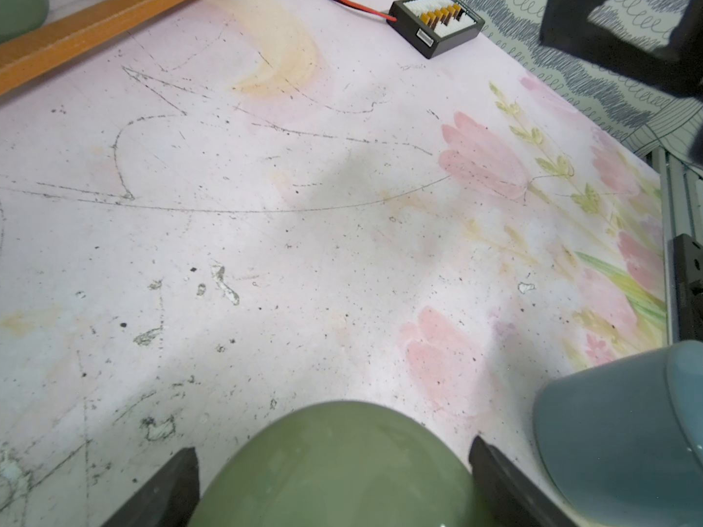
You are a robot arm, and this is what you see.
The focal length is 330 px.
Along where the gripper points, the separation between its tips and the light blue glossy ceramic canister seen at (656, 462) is 2.7 cm.
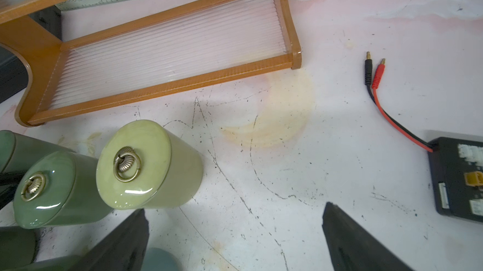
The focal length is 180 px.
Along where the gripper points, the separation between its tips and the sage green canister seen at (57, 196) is 6.8 cm.
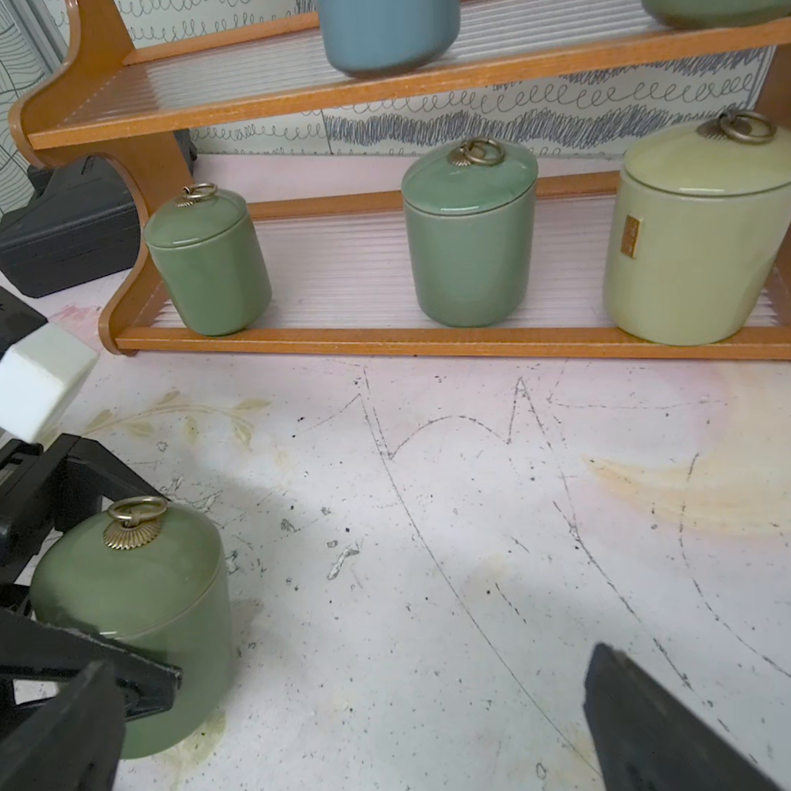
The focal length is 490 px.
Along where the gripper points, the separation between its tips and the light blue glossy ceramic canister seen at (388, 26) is 22.4 cm.
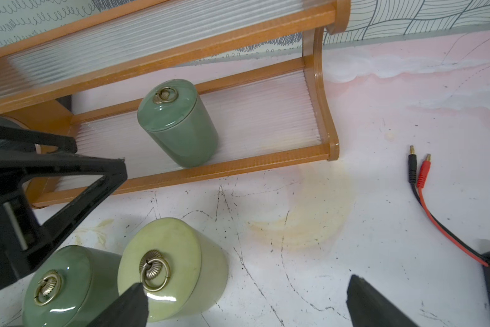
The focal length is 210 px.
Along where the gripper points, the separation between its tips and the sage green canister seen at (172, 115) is 17.7 cm.
